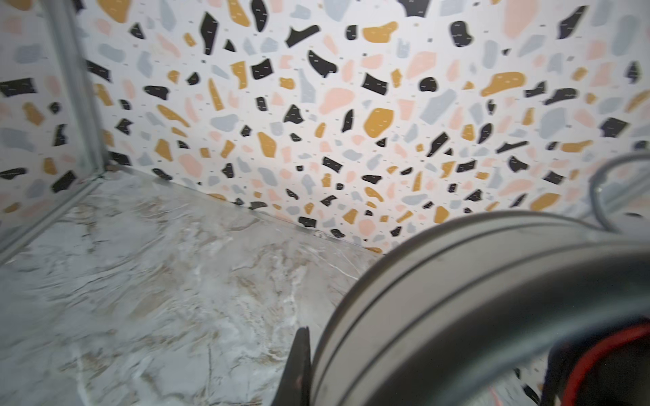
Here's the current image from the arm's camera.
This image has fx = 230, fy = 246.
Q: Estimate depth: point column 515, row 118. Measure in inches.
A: Approximately 19 inches.
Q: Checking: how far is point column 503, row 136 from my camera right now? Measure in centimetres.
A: Approximately 50 centimetres.
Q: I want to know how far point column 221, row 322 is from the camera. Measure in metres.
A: Approximately 0.42 metres.
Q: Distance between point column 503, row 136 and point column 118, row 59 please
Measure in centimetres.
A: Approximately 80 centimetres.
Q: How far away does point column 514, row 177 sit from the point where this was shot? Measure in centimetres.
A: Approximately 56 centimetres.
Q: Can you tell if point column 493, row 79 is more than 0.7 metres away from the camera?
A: No.
